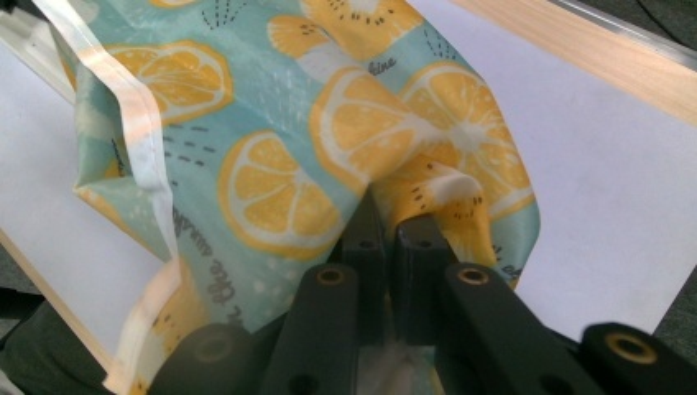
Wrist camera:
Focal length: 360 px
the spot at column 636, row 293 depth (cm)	29.3
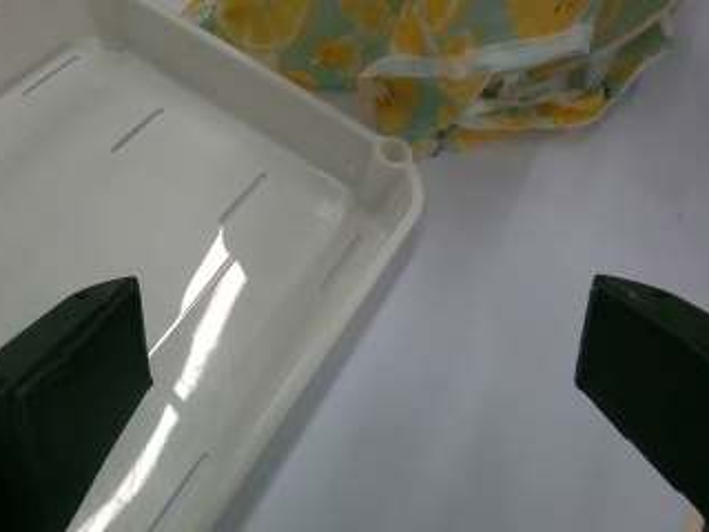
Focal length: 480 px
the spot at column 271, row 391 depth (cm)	19.2
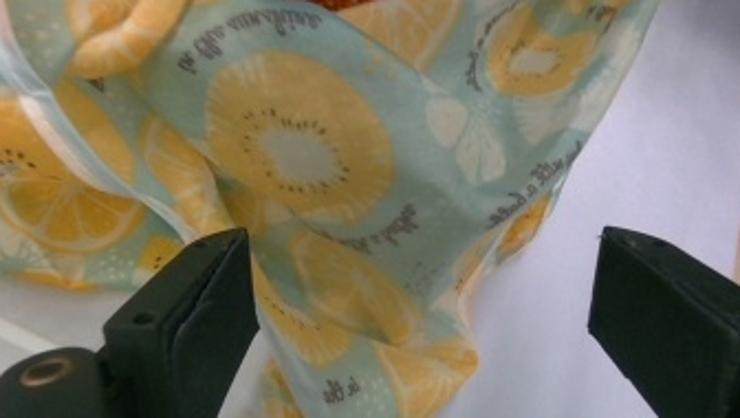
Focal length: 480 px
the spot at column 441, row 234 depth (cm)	12.5
